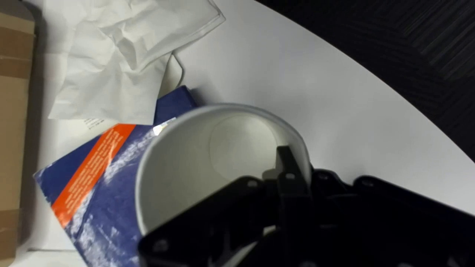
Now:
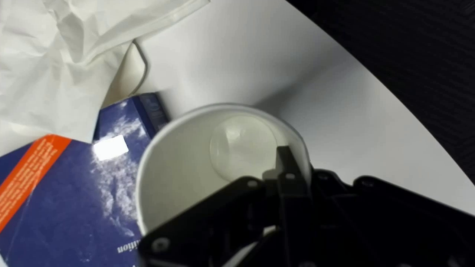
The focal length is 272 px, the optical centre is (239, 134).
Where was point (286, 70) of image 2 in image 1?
[288, 61]
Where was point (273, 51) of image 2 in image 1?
[277, 48]
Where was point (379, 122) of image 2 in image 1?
[362, 90]
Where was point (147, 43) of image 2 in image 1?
[181, 54]
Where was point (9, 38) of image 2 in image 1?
[74, 61]
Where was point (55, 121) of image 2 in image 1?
[121, 113]
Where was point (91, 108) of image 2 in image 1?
[150, 99]
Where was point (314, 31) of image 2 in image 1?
[303, 32]
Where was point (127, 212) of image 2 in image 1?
hidden
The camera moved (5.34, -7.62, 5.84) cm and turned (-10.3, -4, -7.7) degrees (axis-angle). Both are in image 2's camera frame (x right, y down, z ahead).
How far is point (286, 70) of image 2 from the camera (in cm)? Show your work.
Match in image 1: (288, 61)
Lens distortion: small
Without the rotation = (288, 61) rotated by (10.3, 4, 7.7) degrees = (326, 13)
Parallax in y = 13 - 70 = -57 px
Pixels from centre = 13 - 134 = -121 px
Depth = (focal length · move down - pixels from centre · move ahead) / parallax = (272 · (-7.62) - (-121) · 5.84) / (-57) = (-2072.64 - (-706.64)) / (-57) = -1366 / (-57) = 24.0 cm
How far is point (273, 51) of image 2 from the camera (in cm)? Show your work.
Match in image 1: (277, 48)
Lens distortion: small
Without the rotation = (277, 48) rotated by (10.3, 4, 7.7) degrees = (316, -3)
Parallax in y = -3 - 51 = -54 px
Pixels from centre = -3 - 134 = -137 px
Depth = (focal length · move down - pixels from centre · move ahead) / parallax = (272 · (-7.62) - (-137) · 5.84) / (-54) = (-2072.64 - (-800.08)) / (-54) = -1272.56 / (-54) = 23.6 cm
